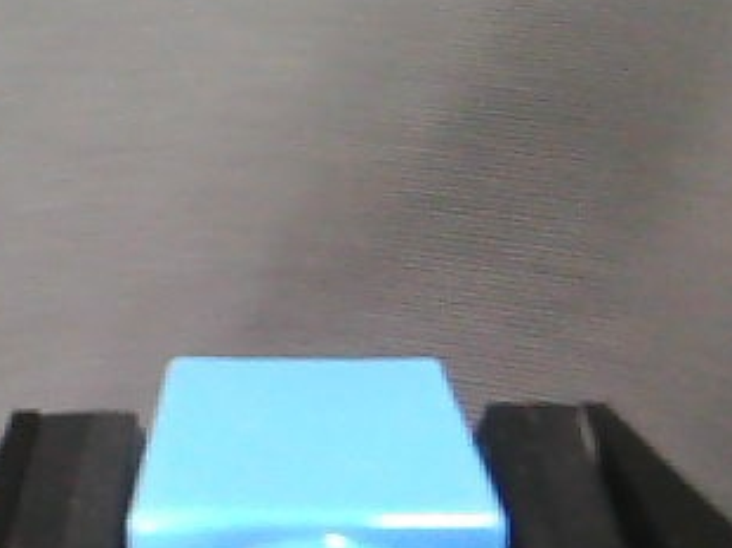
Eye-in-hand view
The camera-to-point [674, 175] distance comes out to 277mm.
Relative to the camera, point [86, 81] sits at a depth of 281mm.
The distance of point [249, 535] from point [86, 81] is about 211mm.
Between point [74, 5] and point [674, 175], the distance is 150mm.
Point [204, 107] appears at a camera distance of 280mm.
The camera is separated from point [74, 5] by 282mm.
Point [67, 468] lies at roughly 100mm from the camera.
